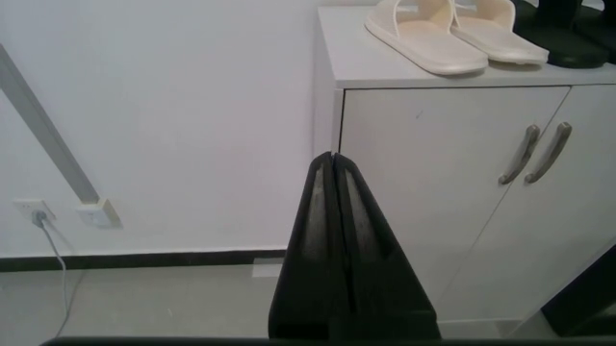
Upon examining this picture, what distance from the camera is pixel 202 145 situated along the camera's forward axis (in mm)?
757

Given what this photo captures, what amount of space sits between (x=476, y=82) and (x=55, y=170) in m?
0.927

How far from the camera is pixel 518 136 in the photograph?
1.367ft

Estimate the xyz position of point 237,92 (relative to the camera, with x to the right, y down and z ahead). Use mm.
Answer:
(-144, -185, 678)

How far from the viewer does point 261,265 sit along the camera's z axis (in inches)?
42.09

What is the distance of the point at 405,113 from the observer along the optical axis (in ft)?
1.236

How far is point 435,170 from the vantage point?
0.444m

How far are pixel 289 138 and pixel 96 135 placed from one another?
44.7 centimetres

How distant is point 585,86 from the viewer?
1.228 feet

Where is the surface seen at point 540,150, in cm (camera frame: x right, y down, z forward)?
(33.4, -3.9, 43.3)

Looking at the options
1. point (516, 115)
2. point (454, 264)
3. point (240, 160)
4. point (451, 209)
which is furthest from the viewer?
point (240, 160)

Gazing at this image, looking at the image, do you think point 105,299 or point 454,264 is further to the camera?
point 105,299

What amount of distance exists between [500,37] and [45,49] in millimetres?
781

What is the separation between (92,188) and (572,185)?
1045 millimetres

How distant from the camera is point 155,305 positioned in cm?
97.5

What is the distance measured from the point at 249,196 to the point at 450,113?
0.605 metres

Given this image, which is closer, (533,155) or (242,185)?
(533,155)

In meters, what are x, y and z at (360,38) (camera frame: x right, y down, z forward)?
(0.080, -0.197, 0.439)

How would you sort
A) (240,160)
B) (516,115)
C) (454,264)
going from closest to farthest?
(516,115) < (454,264) < (240,160)

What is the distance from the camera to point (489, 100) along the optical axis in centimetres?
37.6

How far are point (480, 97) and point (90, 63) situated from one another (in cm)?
69.9

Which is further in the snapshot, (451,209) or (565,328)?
(565,328)

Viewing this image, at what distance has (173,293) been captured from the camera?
39.31 inches
